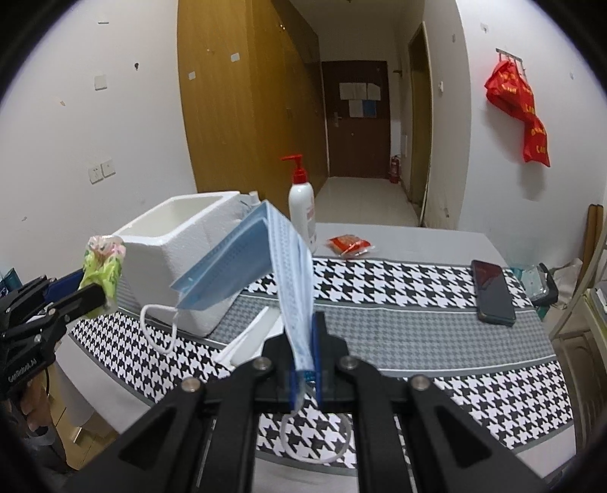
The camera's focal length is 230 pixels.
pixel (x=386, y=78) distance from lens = 2646 mm.
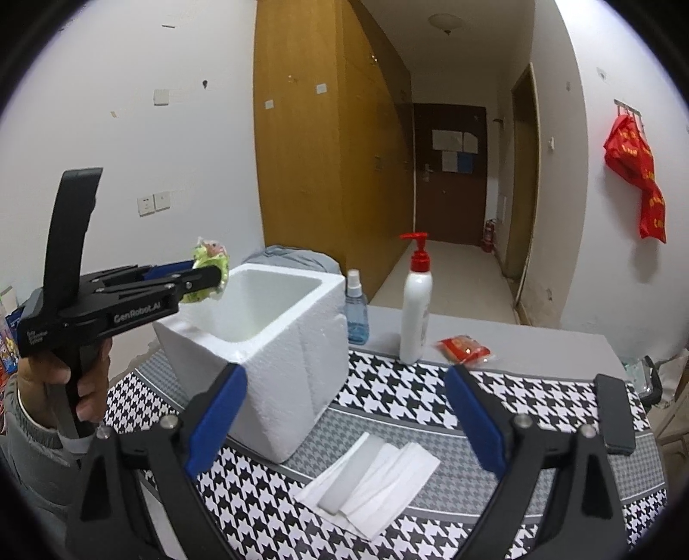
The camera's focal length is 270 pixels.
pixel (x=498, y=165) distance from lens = 2870 mm.
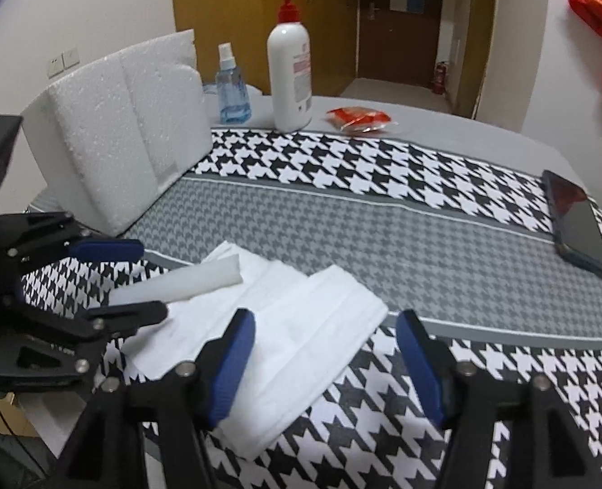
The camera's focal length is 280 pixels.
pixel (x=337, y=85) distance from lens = 2524 mm.
